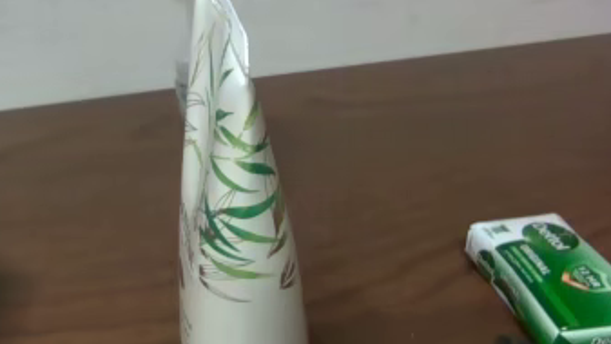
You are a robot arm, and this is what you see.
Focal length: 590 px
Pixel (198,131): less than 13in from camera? yes
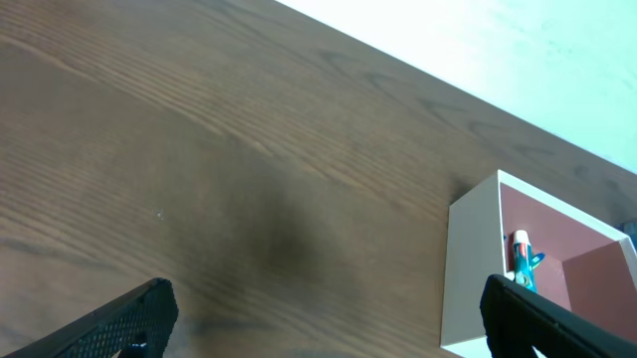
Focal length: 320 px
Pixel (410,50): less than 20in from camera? no
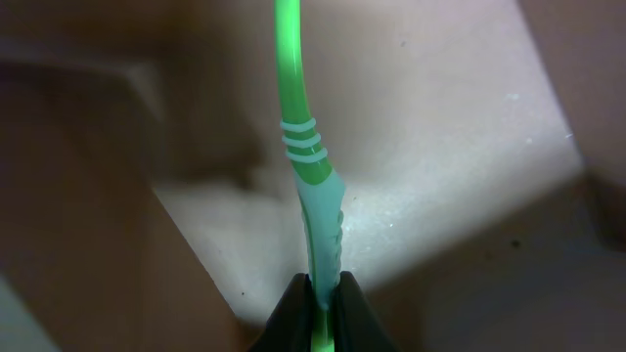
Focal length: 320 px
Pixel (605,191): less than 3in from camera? no
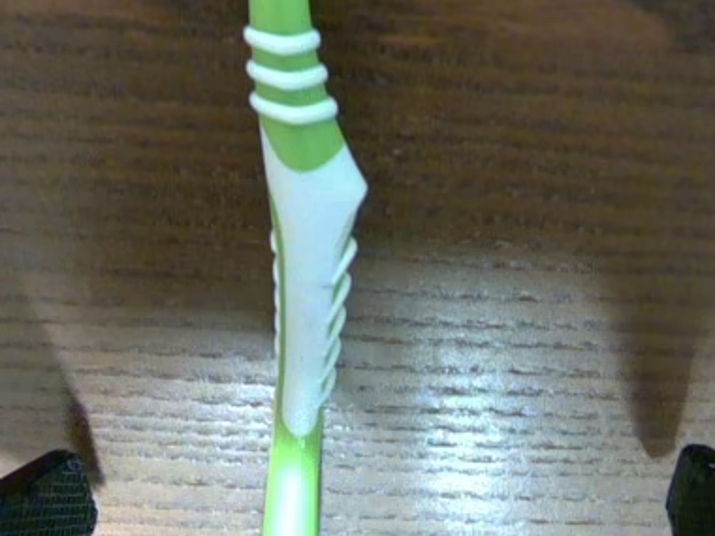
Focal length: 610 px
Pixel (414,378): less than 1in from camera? no
